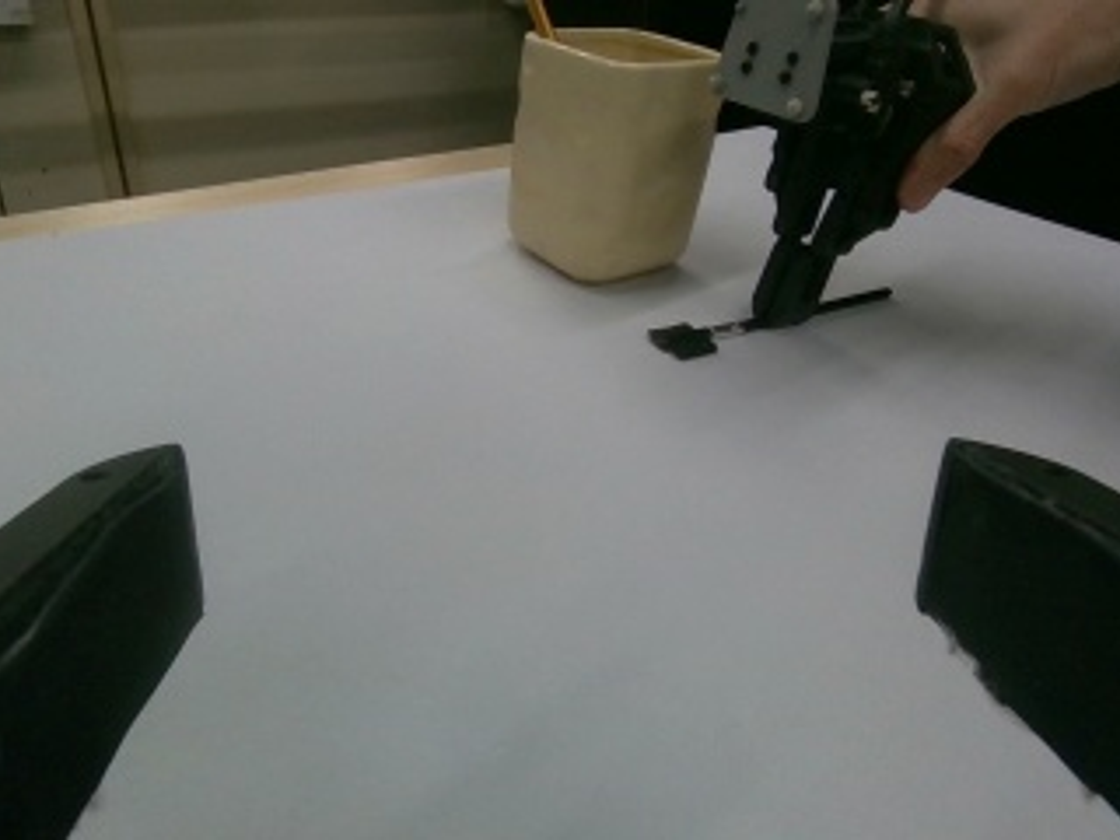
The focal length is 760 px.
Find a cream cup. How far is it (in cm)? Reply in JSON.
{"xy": [610, 148], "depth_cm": 35.3}
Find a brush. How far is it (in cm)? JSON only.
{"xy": [687, 337], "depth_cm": 35.7}
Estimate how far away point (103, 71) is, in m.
1.31
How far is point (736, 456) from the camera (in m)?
0.29
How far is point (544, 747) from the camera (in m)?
0.19
